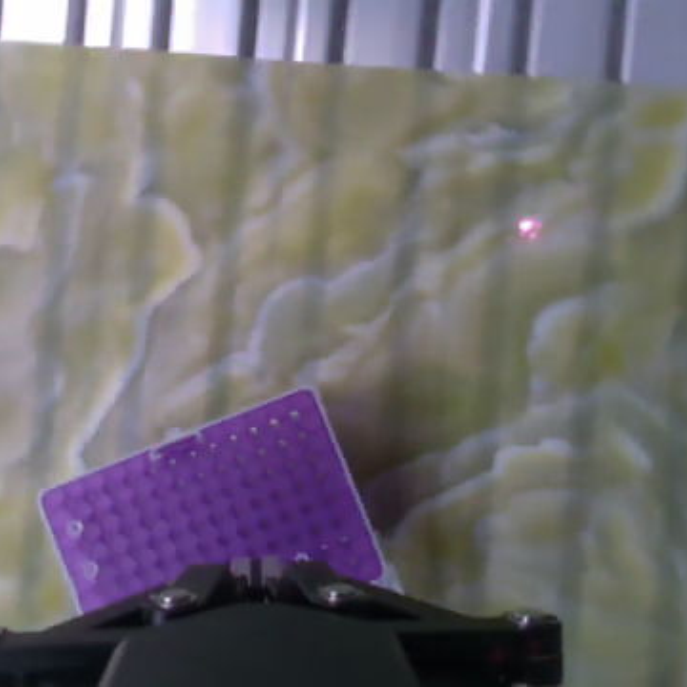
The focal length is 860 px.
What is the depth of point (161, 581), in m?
0.342
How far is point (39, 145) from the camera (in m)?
0.396
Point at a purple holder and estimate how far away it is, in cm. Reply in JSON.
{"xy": [239, 489], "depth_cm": 34.0}
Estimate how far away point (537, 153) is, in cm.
37.4
